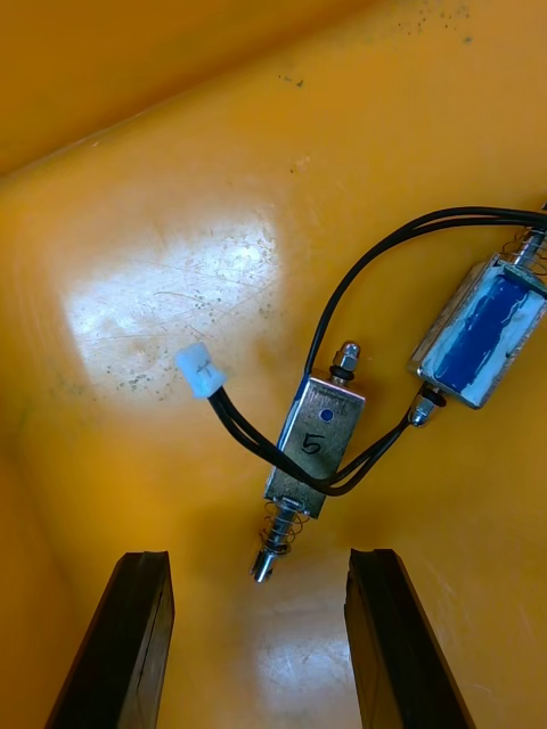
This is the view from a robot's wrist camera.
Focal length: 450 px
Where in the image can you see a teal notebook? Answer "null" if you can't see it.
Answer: null
What's the camera's distance to the surface at column 506, row 678 in inches?
Answer: 4.5
Which is farther from the spot the photo was taken from, the white plug or the surface at column 163, row 93? Answer "null" if you can't see it.
Answer: surface at column 163, row 93
